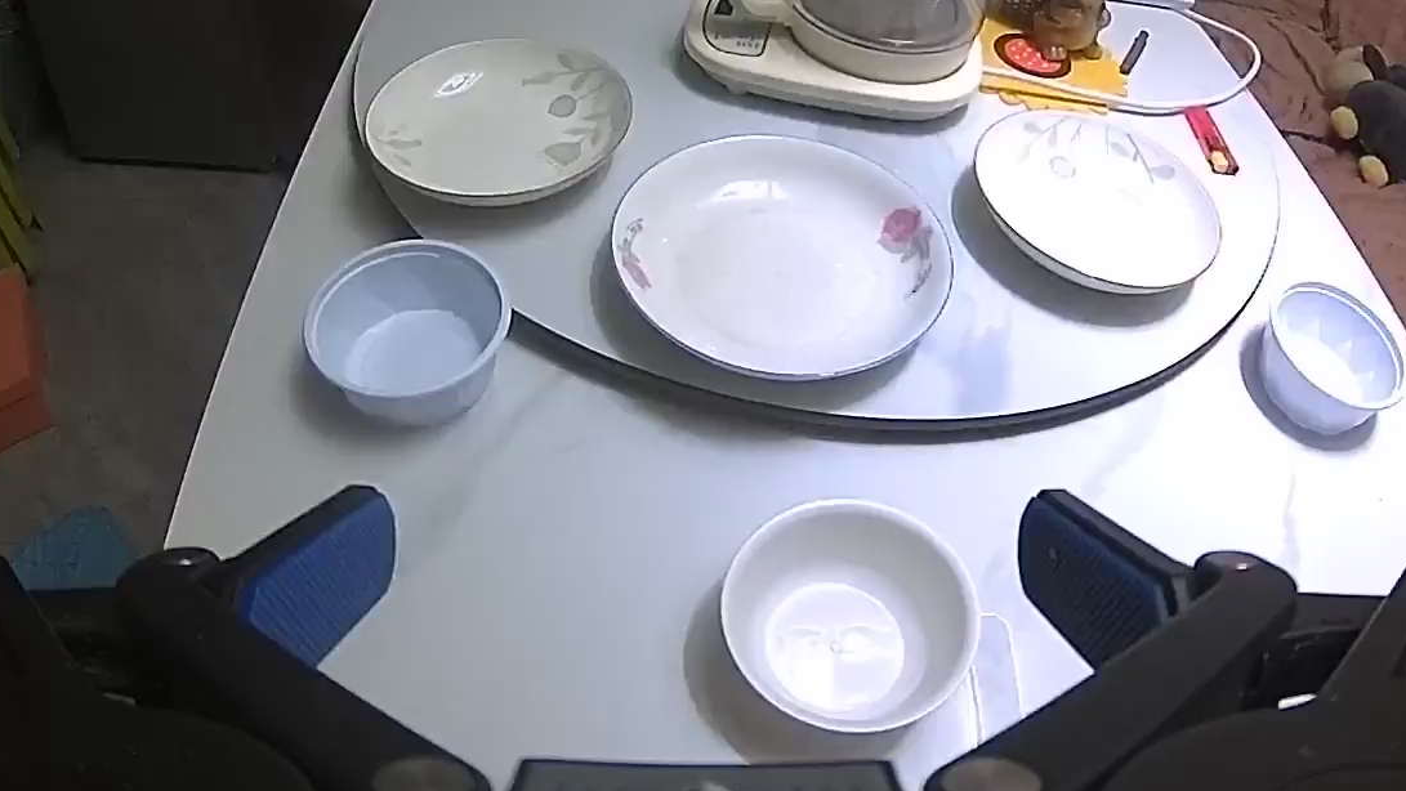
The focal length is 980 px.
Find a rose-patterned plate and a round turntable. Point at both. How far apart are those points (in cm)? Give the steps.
Rose-patterned plate: at (782, 254), depth: about 59.6 cm
Round turntable: at (1098, 367), depth: about 56.7 cm
Gap in the image plane: about 20.8 cm
Depth gap = 59.6 - 56.7 = 2.9 cm
Total distance = sqrt(gap in the image plane^2 + depth gap^2) = sqrt(20.8^2 + 2.9^2) = 21.0 cm
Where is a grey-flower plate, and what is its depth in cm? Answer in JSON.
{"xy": [1098, 200], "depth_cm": 68.2}
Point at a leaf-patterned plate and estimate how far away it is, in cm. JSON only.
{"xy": [499, 119], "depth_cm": 70.9}
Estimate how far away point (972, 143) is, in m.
0.718
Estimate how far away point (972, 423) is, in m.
0.544
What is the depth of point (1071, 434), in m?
0.553
